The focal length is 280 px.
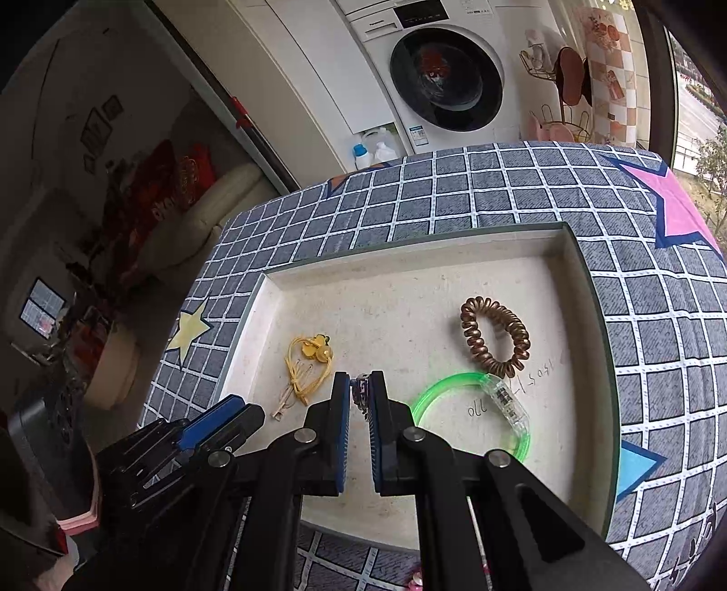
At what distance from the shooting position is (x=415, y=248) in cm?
21.8

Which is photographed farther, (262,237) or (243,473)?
(262,237)

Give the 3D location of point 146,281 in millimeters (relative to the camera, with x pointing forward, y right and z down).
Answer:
(2087, -1966, -276)

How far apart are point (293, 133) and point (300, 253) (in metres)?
0.898

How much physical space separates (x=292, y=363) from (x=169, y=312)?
192.4 cm

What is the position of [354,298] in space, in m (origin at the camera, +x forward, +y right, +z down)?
(0.251, -0.002, -0.011)

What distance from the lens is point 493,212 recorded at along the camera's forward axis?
23.5 cm

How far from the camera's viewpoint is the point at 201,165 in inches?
50.21

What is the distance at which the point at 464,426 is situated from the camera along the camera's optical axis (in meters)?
0.152

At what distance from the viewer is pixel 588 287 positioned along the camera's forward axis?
130 mm

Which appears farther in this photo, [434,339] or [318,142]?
[318,142]

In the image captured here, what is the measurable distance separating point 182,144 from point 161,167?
348 millimetres

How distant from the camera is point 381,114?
110.6 cm

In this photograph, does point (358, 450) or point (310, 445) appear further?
point (358, 450)

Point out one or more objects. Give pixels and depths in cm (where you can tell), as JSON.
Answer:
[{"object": "brown coil hair tie", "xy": [495, 336]}, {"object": "small sparkly charm", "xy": [361, 391], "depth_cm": 13.1}, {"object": "green bangle", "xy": [472, 409]}]

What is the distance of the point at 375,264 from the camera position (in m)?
0.242

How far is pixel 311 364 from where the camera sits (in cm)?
22.9

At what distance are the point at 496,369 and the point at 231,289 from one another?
13.73 inches
